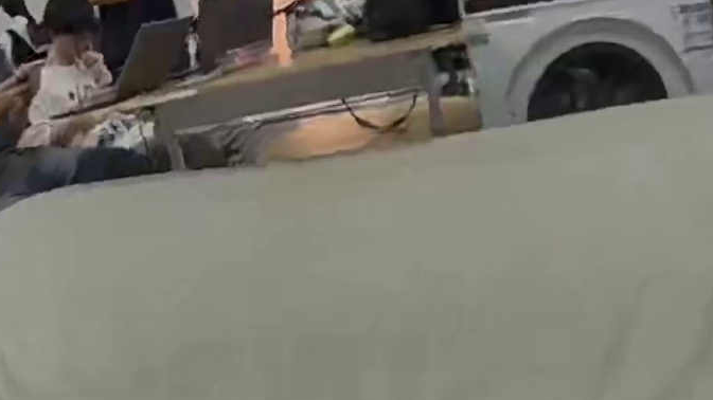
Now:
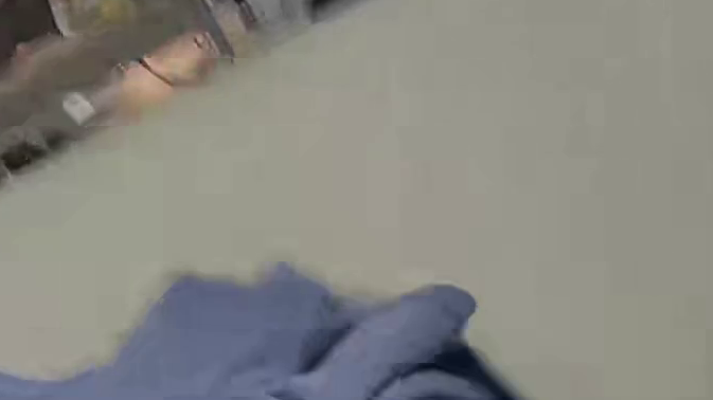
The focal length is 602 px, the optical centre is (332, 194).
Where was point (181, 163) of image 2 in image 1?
[411, 226]
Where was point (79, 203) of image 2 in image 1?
[287, 227]
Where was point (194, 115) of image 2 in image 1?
[418, 178]
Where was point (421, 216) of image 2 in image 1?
[691, 366]
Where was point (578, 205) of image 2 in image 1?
out of view
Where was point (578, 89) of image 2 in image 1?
out of view
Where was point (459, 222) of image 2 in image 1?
out of view
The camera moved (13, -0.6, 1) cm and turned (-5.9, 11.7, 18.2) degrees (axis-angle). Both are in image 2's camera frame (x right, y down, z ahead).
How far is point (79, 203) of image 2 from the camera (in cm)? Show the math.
In image 1: (287, 227)
Lens distortion: too large to triangulate
Depth ≈ 79.0 cm
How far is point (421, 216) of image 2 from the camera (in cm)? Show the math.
In image 1: (691, 366)
Lens distortion: too large to triangulate
Depth ≈ 39.9 cm
